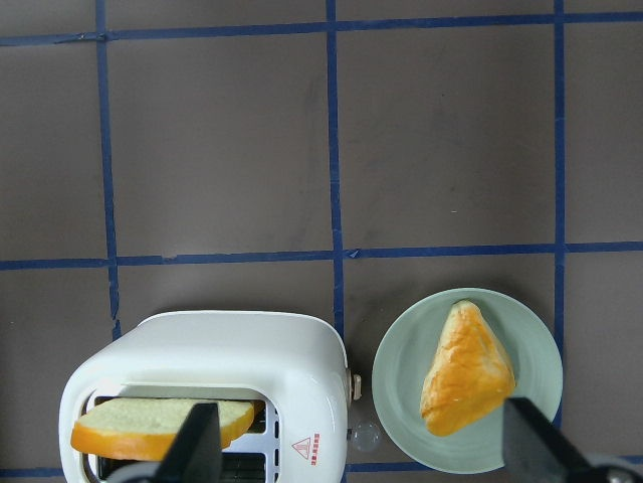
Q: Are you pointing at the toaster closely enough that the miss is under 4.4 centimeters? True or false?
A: False
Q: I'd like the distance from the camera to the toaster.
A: 36 centimeters
